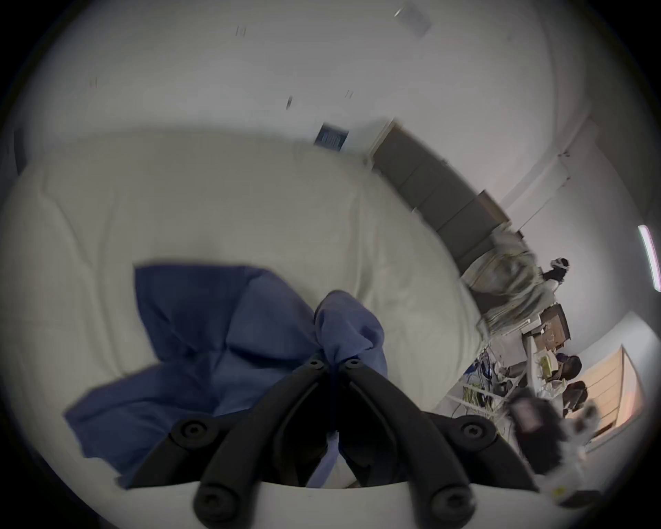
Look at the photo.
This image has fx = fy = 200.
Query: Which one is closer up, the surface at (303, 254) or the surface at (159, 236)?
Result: The surface at (159, 236)
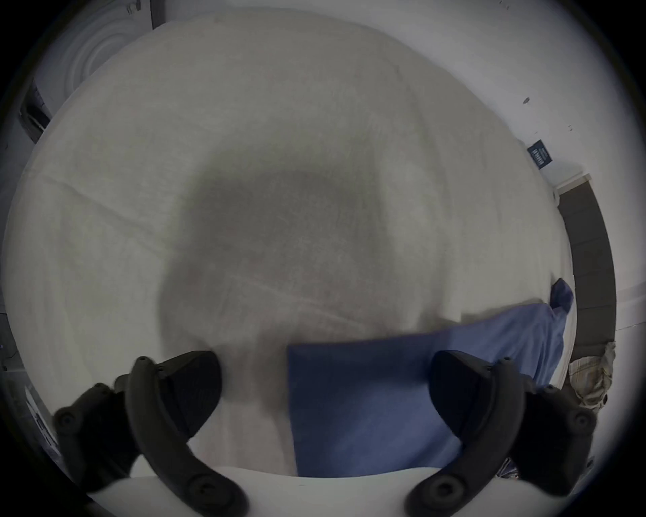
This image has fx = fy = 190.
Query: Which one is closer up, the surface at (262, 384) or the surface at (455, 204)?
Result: The surface at (262, 384)
